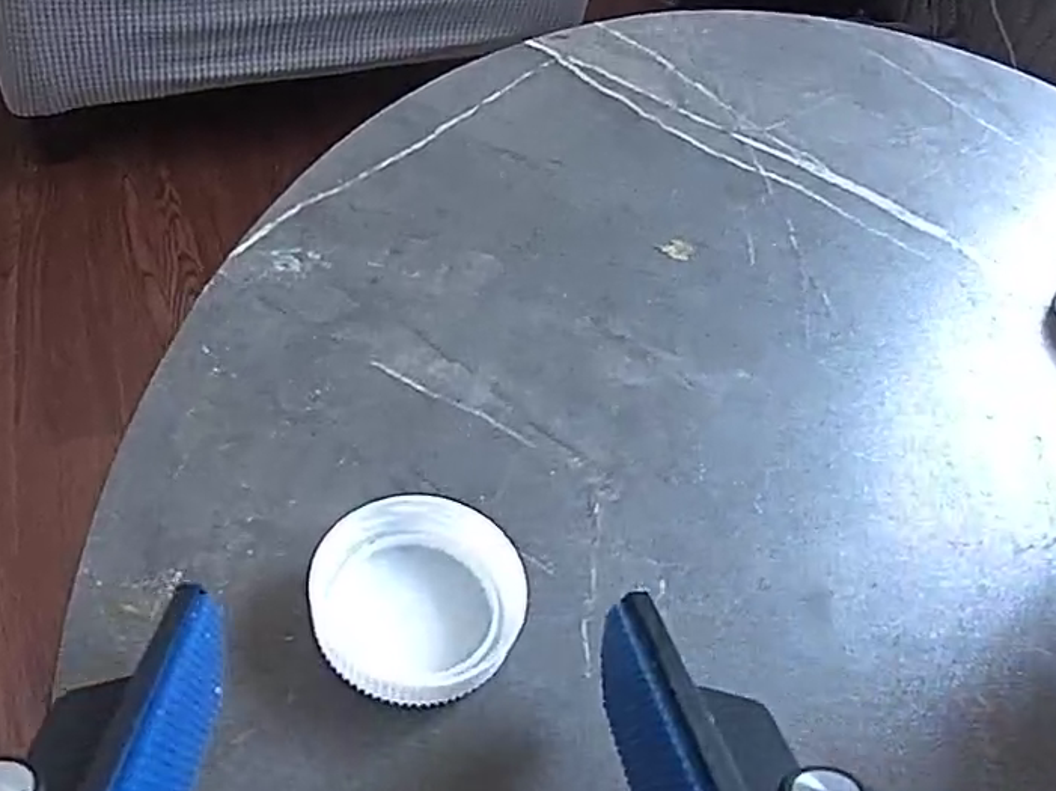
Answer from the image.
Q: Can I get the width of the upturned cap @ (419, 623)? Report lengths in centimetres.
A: 3.2
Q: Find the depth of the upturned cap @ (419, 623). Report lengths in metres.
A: 0.131
